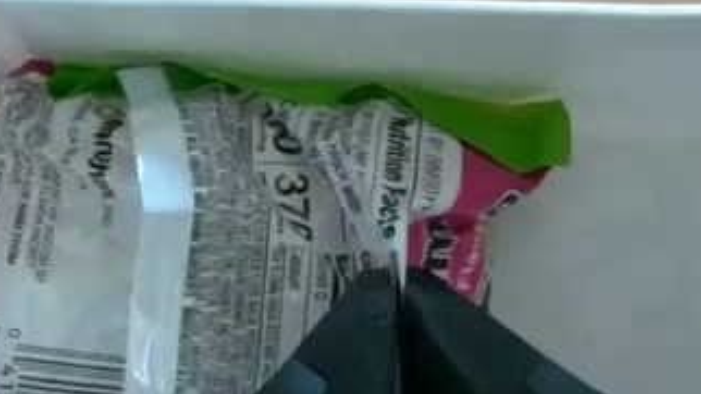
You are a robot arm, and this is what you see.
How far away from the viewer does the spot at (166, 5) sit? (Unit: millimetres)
96 mm
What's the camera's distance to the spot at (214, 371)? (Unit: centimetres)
10.5 cm
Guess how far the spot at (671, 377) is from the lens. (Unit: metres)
0.120 m
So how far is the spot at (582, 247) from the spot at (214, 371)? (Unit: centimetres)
6.5 cm
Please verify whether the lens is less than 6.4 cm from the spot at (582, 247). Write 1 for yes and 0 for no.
0
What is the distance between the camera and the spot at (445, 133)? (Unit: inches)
4.4 in
